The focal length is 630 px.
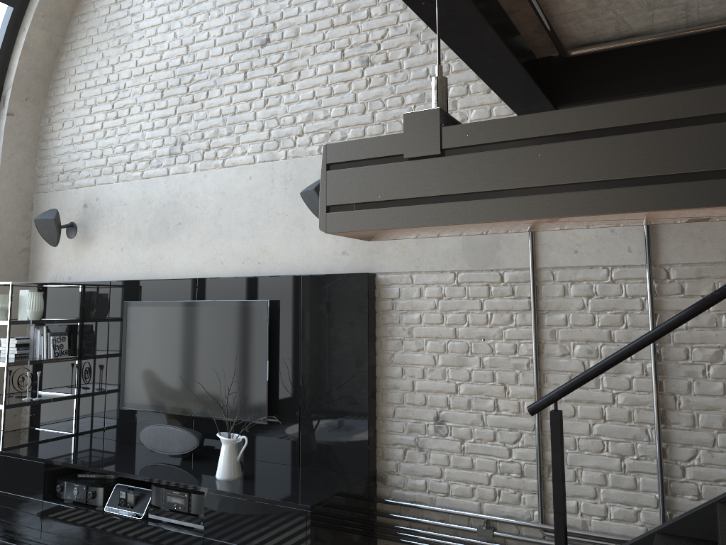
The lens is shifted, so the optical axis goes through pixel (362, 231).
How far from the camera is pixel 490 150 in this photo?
0.72 meters

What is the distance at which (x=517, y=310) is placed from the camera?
3391 millimetres

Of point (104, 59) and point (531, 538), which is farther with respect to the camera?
point (104, 59)

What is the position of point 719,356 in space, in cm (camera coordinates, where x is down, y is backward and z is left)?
(58, -292, -166)

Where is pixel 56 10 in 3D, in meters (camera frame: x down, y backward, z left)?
(-1.89, -5.38, 2.63)

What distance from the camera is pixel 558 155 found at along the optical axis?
0.68 metres

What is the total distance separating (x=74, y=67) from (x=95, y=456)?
129 inches

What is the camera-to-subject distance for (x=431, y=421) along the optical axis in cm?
356

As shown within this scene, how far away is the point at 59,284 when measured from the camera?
476 cm

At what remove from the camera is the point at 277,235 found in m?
4.20

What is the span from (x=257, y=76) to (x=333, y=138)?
0.82m

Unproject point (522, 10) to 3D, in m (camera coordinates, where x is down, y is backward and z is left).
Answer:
(-0.72, -2.03, -0.51)

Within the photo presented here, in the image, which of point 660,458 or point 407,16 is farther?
point 407,16

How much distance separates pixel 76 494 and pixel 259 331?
1.52 m

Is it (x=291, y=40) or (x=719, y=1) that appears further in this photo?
(x=291, y=40)

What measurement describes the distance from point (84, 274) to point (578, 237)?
385 cm

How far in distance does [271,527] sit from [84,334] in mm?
2506

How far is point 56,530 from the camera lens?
393cm

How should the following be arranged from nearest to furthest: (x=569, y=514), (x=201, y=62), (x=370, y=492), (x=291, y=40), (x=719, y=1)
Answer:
(x=719, y=1) < (x=569, y=514) < (x=370, y=492) < (x=291, y=40) < (x=201, y=62)

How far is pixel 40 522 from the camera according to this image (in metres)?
4.00

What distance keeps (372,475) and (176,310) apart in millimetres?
1754

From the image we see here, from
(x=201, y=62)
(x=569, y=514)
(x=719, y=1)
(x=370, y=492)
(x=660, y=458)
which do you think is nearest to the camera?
(x=719, y=1)

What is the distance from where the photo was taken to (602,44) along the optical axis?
7.35 ft
